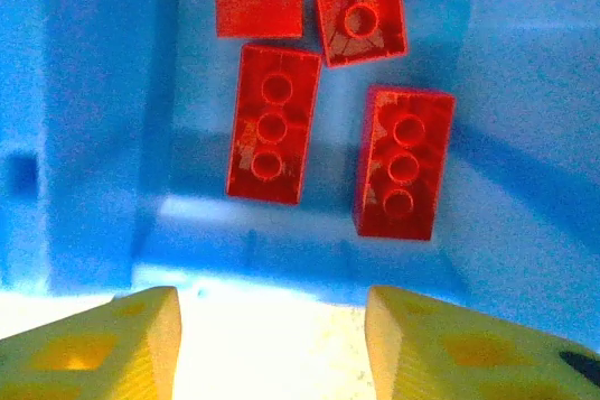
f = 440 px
**If the gripper moves 1.4 centimeters forward, will its fingertips undershoot the blue tray located at column 76, row 177?
[A] No
[B] Yes**
[B] Yes

**gripper close to the blue tray located at column 76, row 177: should it move right or left to back off?
[A] right
[B] left**
[A] right

